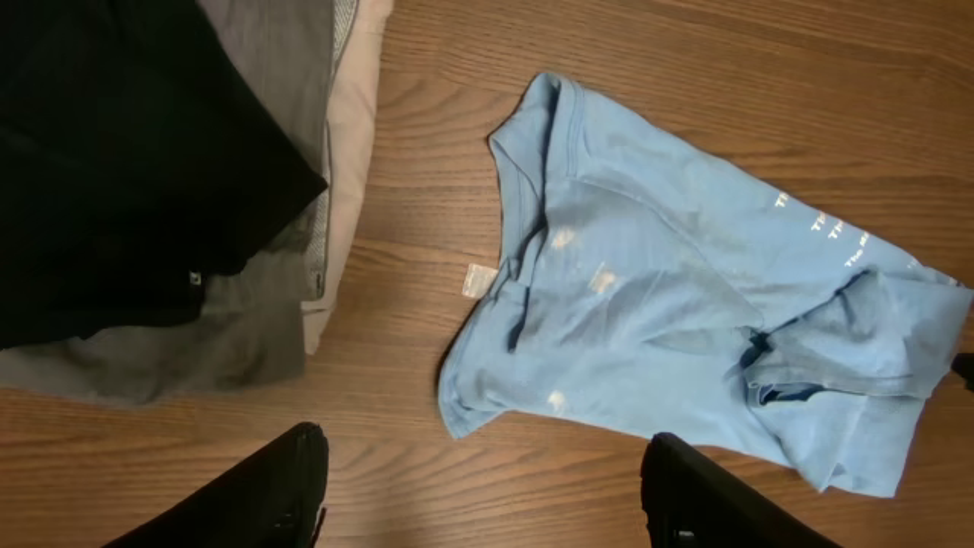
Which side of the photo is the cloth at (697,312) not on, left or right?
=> left
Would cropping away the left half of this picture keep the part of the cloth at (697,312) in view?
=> yes
